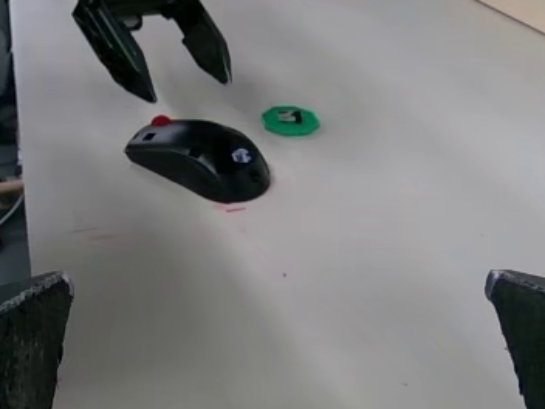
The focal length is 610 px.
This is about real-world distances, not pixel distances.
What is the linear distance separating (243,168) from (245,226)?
0.144 ft

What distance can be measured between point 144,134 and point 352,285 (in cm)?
19.2

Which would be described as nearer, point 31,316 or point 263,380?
point 31,316

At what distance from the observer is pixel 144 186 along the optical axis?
0.419m

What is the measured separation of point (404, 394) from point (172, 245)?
0.161m

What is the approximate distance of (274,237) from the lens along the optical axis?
38.1cm

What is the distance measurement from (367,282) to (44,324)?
0.280m

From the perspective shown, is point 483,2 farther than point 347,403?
Yes

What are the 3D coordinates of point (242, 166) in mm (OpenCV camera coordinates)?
(-21, -26, 410)

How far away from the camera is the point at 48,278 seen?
9.1 cm

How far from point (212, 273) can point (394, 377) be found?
11.6cm

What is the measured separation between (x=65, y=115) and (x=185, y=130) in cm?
12.7

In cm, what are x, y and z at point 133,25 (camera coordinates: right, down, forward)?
(-10.5, -13.6, 46.3)

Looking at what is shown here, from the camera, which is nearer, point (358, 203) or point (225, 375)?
point (225, 375)

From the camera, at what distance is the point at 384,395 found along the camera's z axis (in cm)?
28.2

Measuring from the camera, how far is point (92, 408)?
26.4cm

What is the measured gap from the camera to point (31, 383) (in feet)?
0.259

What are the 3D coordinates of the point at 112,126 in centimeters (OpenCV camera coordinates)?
(-12.9, -6.3, 48.4)

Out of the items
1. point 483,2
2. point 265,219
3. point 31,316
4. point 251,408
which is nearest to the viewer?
point 31,316

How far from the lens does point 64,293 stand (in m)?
0.096

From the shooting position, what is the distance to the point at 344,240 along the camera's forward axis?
0.383m

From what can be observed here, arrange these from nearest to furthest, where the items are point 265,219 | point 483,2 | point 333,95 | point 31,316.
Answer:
point 31,316, point 265,219, point 333,95, point 483,2

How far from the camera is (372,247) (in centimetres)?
37.8
